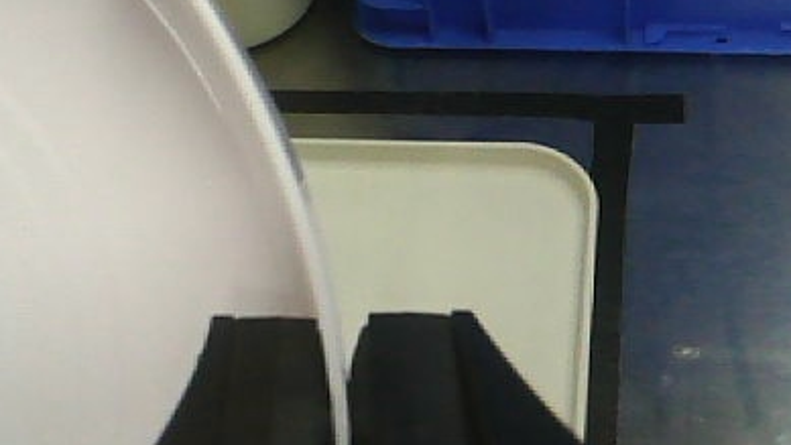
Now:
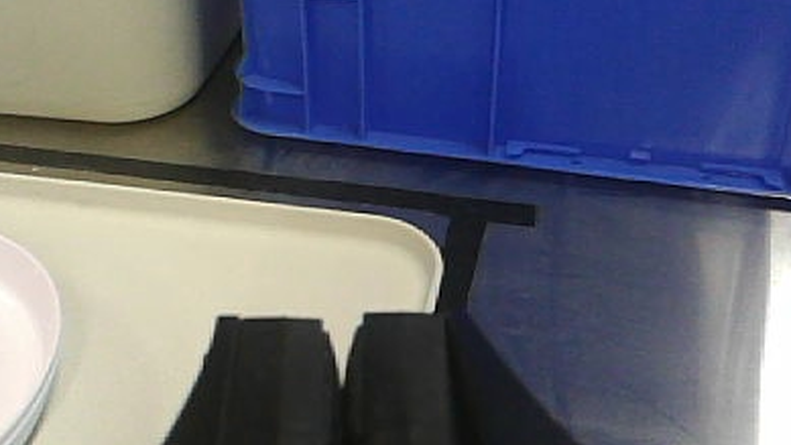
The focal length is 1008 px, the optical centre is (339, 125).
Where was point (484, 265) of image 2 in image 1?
[637, 175]
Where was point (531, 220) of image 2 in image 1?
[680, 115]
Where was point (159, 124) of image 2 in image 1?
[280, 44]
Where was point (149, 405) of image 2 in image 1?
hidden
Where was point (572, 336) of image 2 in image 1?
[737, 255]
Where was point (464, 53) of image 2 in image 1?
out of view
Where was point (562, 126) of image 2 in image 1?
[702, 7]
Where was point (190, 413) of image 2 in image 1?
on the gripper
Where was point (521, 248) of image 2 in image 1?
[673, 154]
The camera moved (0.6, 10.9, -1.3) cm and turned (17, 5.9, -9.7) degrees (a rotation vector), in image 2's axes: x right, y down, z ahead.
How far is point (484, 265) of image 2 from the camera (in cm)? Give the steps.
Same point in image 1: (637, 175)
Lens distortion: small
Without the rotation = (637, 175) rotated by (-17, -5.9, 9.7) degrees = (504, 527)
Parallax in y = 527 - 265 = 262 px
Pixels from centre = 527 - 125 = 402 px
Depth = (focal length * move down - pixels from centre * move ahead) / parallax = (1008 * 10.9 - 402 * (-1.3)) / 262 = (10987.2 - (-522.6)) / 262 = 11509.8 / 262 = 43.9 cm
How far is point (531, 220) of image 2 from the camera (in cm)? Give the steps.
Same point in image 1: (680, 115)
Lens distortion: small
Without the rotation = (680, 115) rotated by (-17, -5.9, 9.7) degrees = (553, 468)
Parallax in y = 468 - 220 = 248 px
Pixels from centre = 468 - 125 = 343 px
Depth = (focal length * move down - pixels from centre * move ahead) / parallax = (1008 * 10.9 - 343 * (-1.3)) / 248 = (10987.2 - (-445.9)) / 248 = 11433.1 / 248 = 46.1 cm
